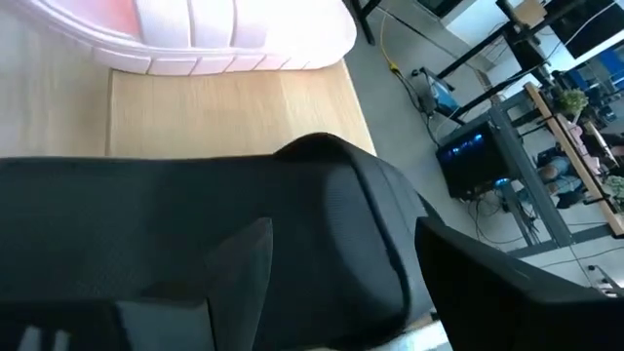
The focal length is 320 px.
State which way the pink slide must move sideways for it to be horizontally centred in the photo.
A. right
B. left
A
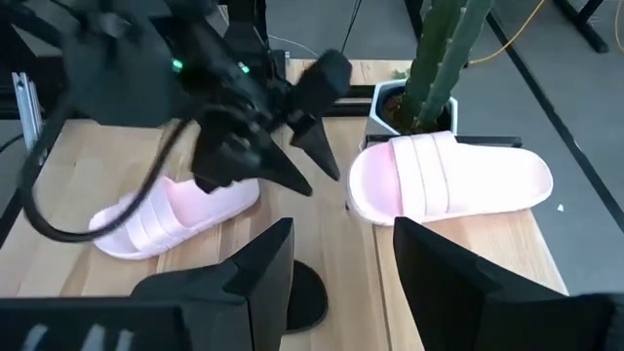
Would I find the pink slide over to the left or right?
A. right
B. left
A
